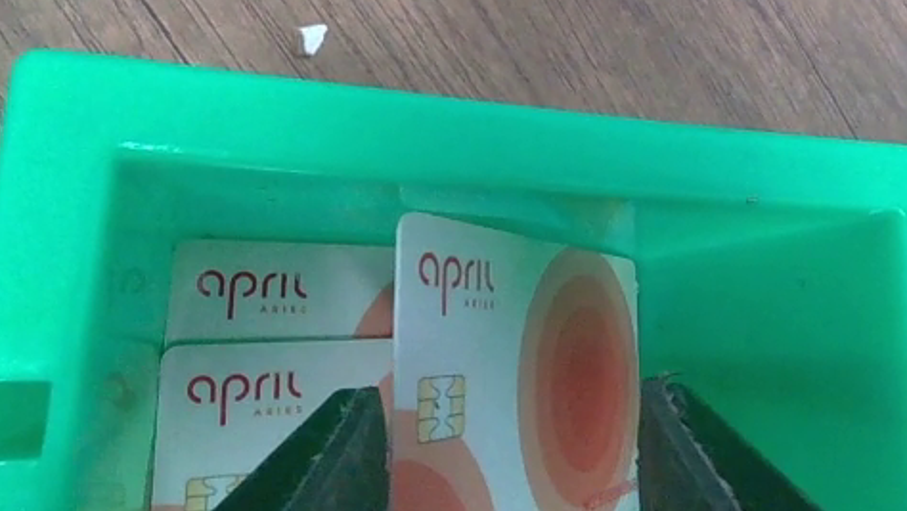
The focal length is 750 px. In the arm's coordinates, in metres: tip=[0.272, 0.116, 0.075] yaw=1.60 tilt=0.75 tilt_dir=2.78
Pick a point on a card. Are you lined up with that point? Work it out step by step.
Card: pixel (515, 328)
Spot straight below the gripper: (473, 418)
Gap right in the picture: about 0.008 m
Gap up in the picture: about 0.013 m
Picture right, in the arm's axes = (cos(yaw), sin(yaw)) = (cos(1.60), sin(1.60)) = (-0.029, 1.000)
Picture up, in the arm's axes = (-sin(yaw), cos(yaw)) = (-1.000, -0.029)
Move = gap right * picture right + gap up * picture up = 0.008 * (-0.029, 1.000) + 0.013 * (-1.000, -0.029) = (-0.013, 0.008) m
Target = tip + move = (0.272, 0.116) + (-0.013, 0.008) = (0.259, 0.124) m
Distance to move = sqrt((-0.013)^2 + 0.008^2) = 0.015 m
Lined up (within 0.02 m)? 0.015 < 0.02, so yes
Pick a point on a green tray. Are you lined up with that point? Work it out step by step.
Green tray: pixel (796, 265)
Spot straight below the gripper: (473, 418)
Gap right in the picture: about 0.052 m
Gap up in the picture: about 0.023 m
Picture right, in the arm's axes = (cos(yaw), sin(yaw)) = (cos(1.60), sin(1.60)) = (-0.029, 1.000)
Picture up, in the arm's axes = (-sin(yaw), cos(yaw)) = (-1.000, -0.029)
Move = gap right * picture right + gap up * picture up = 0.052 * (-0.029, 1.000) + 0.023 * (-1.000, -0.029) = (-0.025, 0.051) m
Target = tip + move = (0.272, 0.116) + (-0.025, 0.051) = (0.247, 0.167) m
Distance to move = sqrt((-0.025)^2 + 0.051^2) = 0.057 m
Lined up (within 0.02 m)? 0.057 >= 0.02, so no
